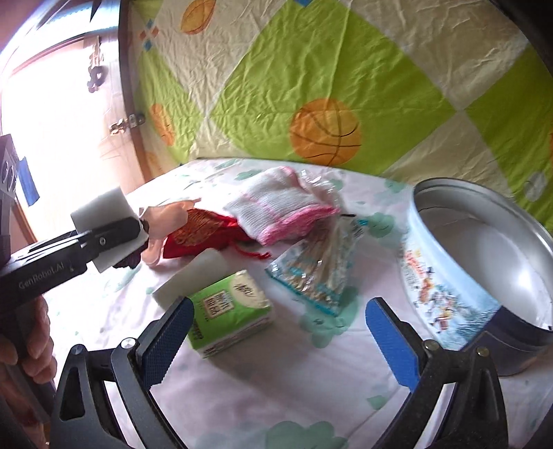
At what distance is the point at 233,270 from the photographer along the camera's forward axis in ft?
0.71

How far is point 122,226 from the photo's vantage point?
0.415ft

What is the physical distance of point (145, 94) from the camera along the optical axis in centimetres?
52.2

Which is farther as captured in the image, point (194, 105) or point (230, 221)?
point (194, 105)

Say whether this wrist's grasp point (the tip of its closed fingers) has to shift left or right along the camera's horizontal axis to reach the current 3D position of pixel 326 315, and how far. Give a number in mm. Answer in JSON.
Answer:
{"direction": "right", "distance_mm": 39}

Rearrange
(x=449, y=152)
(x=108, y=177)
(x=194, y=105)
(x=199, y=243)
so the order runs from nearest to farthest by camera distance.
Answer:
(x=199, y=243) → (x=449, y=152) → (x=194, y=105) → (x=108, y=177)

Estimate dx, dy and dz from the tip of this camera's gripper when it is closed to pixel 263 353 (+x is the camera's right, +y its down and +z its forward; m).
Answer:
(-0.013, 0.051, 0.015)

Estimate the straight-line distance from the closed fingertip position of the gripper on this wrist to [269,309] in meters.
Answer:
0.03

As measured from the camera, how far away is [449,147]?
0.26m

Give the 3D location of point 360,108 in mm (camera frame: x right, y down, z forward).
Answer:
(140, -223, 296)

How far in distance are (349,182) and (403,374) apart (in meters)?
0.36

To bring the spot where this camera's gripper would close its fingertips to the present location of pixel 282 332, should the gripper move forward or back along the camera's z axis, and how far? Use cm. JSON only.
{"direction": "forward", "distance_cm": 2.9}

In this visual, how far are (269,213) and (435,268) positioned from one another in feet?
0.51

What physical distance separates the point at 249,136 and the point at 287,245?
33.8 cm

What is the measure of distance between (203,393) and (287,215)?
0.17 meters

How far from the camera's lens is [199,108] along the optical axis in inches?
18.41

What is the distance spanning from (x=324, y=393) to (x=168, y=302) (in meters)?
0.14

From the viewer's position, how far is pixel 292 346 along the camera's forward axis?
0.15 meters

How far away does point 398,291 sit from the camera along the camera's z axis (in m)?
0.18

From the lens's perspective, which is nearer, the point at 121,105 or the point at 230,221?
the point at 230,221

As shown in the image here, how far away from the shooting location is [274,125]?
0.40m

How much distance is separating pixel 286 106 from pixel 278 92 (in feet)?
0.12

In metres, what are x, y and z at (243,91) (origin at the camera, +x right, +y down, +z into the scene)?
(-0.078, -0.320, 0.380)

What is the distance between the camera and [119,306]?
18.1 centimetres

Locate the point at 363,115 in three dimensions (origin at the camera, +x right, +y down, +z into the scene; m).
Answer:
(0.147, -0.212, 0.303)

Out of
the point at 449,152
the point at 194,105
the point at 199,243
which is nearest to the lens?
the point at 199,243
